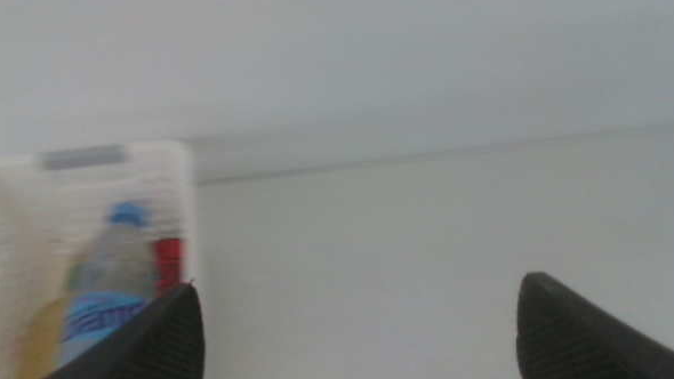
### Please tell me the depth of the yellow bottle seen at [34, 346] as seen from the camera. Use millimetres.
Approximately 477 millimetres.

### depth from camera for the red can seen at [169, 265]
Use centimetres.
Approximately 52.1 centimetres.

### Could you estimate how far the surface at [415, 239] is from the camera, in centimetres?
Approximately 58.3 centimetres.

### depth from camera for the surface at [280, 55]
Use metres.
Approximately 0.522 metres.

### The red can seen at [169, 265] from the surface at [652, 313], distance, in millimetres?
Approximately 488 millimetres.

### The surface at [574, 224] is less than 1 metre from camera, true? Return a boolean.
True

